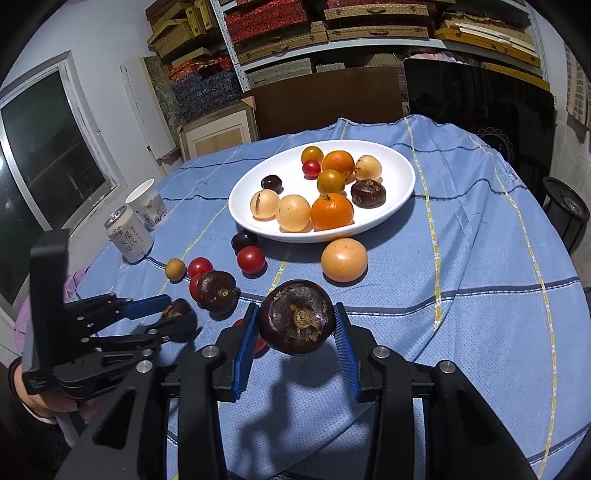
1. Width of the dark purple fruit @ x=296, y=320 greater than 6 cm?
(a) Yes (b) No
b
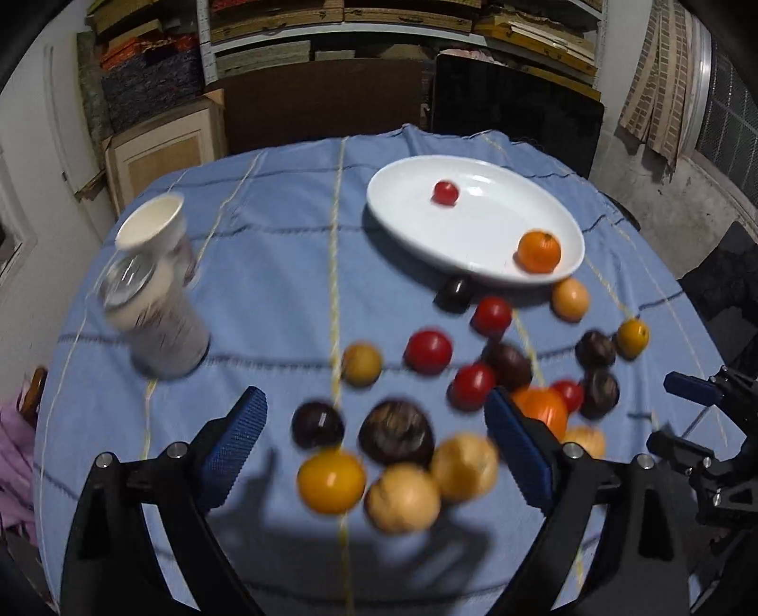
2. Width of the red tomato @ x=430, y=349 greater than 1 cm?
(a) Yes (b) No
a
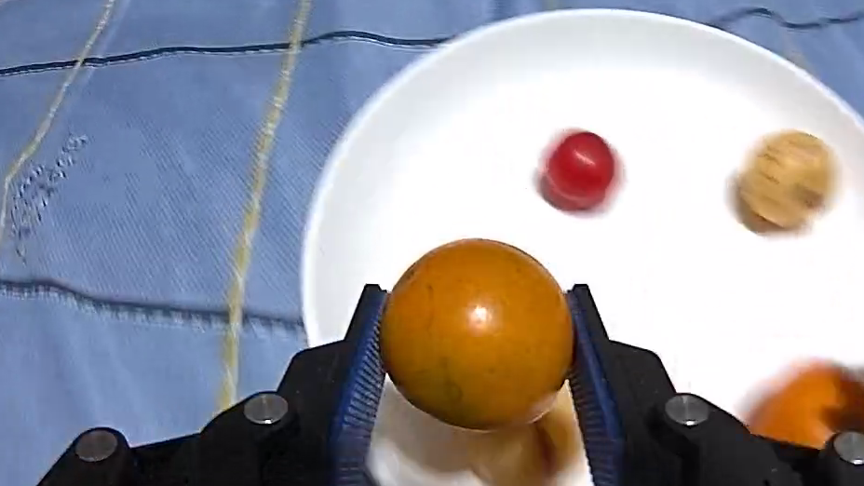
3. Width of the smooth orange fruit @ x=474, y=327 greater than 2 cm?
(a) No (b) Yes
b
